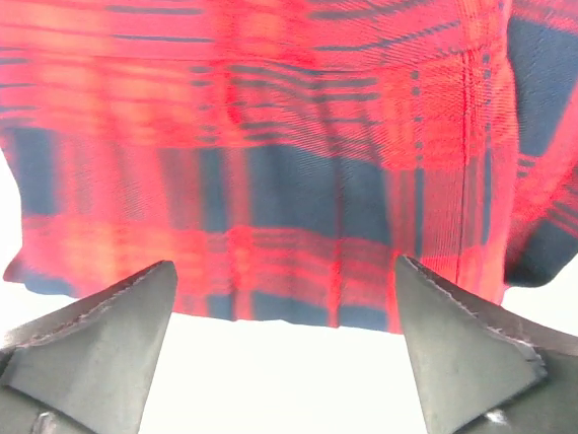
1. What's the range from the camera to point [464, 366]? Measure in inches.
3.4
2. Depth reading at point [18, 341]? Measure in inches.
3.1
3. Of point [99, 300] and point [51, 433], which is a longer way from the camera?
point [99, 300]
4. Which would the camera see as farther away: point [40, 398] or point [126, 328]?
point [126, 328]
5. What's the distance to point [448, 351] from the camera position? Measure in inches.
3.8
